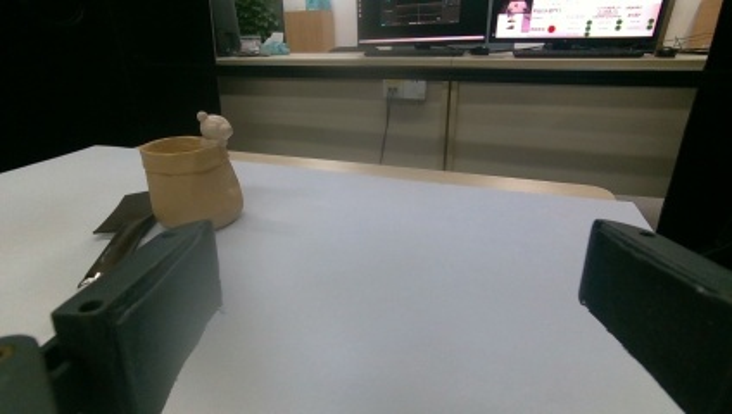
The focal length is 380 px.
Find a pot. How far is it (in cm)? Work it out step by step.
Position in the image: (190, 181)
Endpoints: (147, 180), (232, 167)
Size in the image = √((232 − 147)² + (180 − 167)²) = 86 px
True size ≈ 7.5 cm
Distance = focal length × true size / size in the image = 380 × 7.5 / 86 = 33.1 cm
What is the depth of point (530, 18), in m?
1.559
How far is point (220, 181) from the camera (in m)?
0.348
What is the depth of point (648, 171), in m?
1.373
